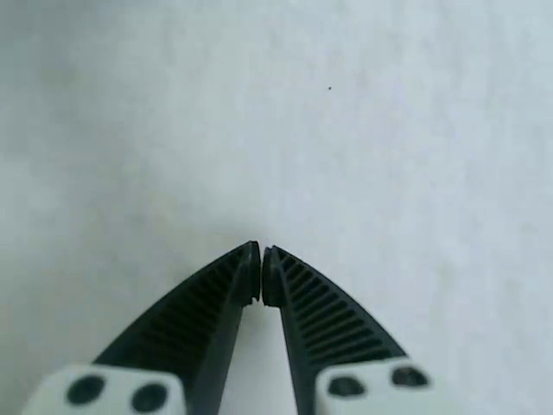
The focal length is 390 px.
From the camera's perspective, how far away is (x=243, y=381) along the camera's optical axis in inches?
6.34

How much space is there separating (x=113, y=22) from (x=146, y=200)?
0.253ft

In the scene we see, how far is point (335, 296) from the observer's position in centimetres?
10.6

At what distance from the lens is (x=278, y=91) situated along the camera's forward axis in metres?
0.164

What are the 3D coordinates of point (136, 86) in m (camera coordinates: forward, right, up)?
(0.163, -0.062, 0.051)

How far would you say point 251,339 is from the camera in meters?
0.162

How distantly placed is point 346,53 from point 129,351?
140 millimetres

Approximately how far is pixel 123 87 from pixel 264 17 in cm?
6.6

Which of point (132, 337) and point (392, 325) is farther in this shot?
point (392, 325)

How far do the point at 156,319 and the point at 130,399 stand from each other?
0.025 metres

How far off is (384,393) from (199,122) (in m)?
0.126

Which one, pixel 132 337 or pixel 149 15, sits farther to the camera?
pixel 149 15

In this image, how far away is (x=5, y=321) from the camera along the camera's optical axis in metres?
0.158

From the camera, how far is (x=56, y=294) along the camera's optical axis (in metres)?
0.159

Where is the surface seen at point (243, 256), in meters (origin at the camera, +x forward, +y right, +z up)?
(0.124, -0.014, -0.015)

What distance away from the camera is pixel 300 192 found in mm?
162

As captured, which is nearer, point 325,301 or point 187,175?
point 325,301

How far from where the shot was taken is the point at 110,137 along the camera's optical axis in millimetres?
162

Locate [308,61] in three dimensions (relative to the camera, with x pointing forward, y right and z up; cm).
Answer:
(16.6, 1.0, 6.2)

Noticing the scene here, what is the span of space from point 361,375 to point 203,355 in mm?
35

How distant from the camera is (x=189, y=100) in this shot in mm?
163
